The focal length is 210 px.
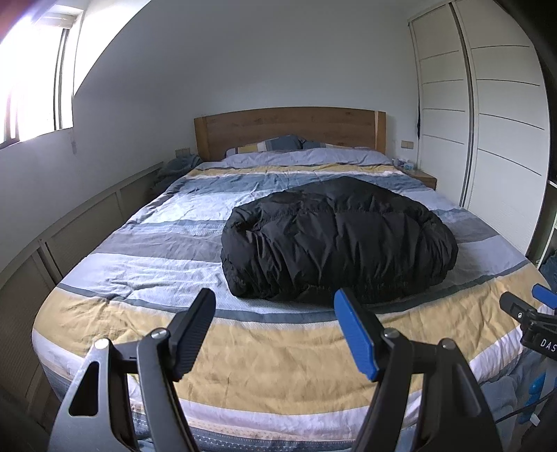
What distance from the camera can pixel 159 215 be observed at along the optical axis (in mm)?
921

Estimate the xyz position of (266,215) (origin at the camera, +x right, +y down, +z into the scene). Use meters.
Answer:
(-0.026, -0.043, 0.504)

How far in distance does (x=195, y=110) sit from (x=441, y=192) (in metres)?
2.792

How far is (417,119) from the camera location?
1918 mm

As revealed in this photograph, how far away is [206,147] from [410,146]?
236.0 cm

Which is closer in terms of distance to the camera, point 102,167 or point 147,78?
point 102,167

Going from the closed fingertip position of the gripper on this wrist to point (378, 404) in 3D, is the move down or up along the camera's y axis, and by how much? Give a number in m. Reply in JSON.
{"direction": "down", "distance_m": 0.019}

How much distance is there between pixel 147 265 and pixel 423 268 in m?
0.730

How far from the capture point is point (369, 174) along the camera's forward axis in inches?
55.29

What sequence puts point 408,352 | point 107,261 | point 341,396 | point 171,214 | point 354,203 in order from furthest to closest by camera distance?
point 171,214, point 107,261, point 354,203, point 341,396, point 408,352

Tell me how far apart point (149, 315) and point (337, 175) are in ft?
4.453

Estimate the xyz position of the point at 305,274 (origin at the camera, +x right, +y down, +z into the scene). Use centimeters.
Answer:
(5.1, 7.4, 37.9)

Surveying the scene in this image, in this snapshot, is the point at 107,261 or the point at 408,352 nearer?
the point at 408,352

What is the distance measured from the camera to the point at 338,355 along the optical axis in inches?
12.49

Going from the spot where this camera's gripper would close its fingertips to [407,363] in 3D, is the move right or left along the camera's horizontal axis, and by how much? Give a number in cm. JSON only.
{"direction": "right", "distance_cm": 5.0}

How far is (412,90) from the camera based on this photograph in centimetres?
174.3

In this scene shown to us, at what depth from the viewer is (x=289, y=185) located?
1190 millimetres

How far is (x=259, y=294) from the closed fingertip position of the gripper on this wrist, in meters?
0.310

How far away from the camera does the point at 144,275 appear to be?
52.4 centimetres

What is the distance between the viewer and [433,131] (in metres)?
1.731

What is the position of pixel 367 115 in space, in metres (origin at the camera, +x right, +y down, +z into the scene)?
(0.966, -1.266, 1.902)

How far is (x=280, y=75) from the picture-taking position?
69.92 inches

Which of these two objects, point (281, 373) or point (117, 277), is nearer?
point (281, 373)

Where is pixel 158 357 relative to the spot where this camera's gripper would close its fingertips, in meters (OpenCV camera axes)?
(-0.046, 0.013, -0.067)

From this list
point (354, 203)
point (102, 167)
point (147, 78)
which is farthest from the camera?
point (147, 78)

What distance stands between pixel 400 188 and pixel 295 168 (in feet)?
2.623

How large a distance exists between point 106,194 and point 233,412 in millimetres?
1715
